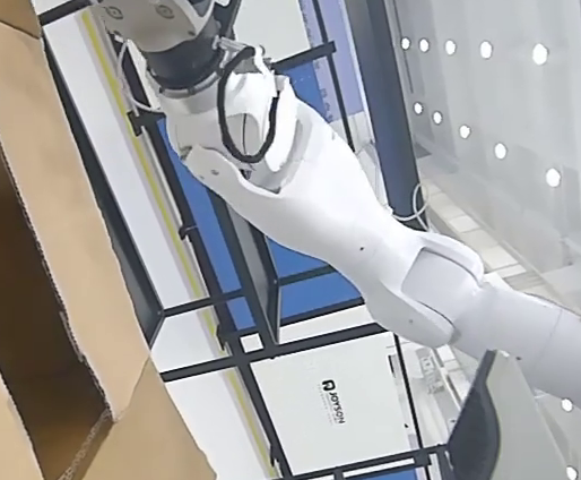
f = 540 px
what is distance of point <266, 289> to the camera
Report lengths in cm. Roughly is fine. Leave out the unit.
119

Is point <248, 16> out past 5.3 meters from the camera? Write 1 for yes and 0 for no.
0

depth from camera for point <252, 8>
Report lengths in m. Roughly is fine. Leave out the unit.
2.89

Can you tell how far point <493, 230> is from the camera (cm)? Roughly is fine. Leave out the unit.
676

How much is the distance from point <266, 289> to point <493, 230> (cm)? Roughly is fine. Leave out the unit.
608

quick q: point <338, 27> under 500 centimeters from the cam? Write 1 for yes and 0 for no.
1

